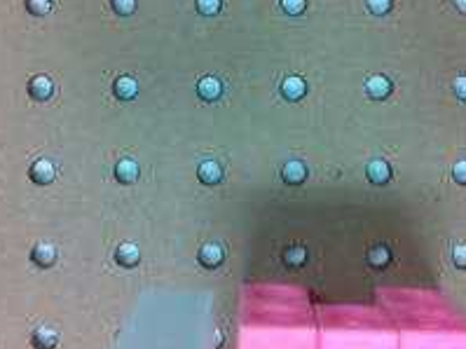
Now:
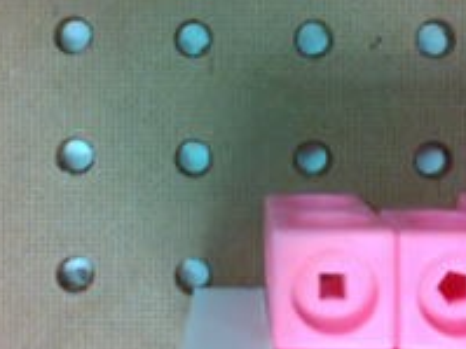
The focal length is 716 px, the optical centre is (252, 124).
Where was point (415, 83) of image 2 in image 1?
[366, 203]
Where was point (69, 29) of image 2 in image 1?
[122, 166]
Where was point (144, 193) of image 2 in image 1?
[176, 281]
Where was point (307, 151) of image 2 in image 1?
[291, 249]
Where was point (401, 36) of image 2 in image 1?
[356, 170]
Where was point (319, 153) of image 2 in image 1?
[299, 251]
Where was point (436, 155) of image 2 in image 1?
[382, 252]
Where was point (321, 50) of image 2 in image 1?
[300, 179]
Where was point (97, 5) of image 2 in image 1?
[143, 150]
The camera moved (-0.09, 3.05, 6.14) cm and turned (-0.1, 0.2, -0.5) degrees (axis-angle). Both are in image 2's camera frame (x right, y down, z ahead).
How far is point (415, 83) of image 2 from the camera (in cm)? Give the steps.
In image 1: (366, 203)
Lens distortion: small
Without the rotation = (366, 203) rotated by (0.1, -0.2, 0.5) degrees = (363, 203)
Parallax in y = 203 − 83 = 120 px
Pixels from centre = 203 − 124 = 79 px
Depth = (focal length × move down − pixels from centre × move ahead) ÷ parallax = (716 × 3.05 − 79 × 6.14) ÷ 120 = (2183.8 − 485.06) ÷ 120 = 1698.74 ÷ 120 = 14.2 cm
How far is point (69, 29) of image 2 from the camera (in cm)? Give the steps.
In image 1: (122, 166)
Lens distortion: small
Without the rotation = (122, 166) rotated by (0.1, -0.2, 0.5) degrees = (119, 164)
Parallax in y = 164 − 29 = 135 px
Pixels from centre = 164 − 124 = 40 px
Depth = (focal length × move down − pixels from centre × move ahead) ÷ parallax = (716 × 3.05 − 40 × 6.14) ÷ 135 = (2183.8 − 245.6) ÷ 135 = 1938.2 ÷ 135 = 14.4 cm
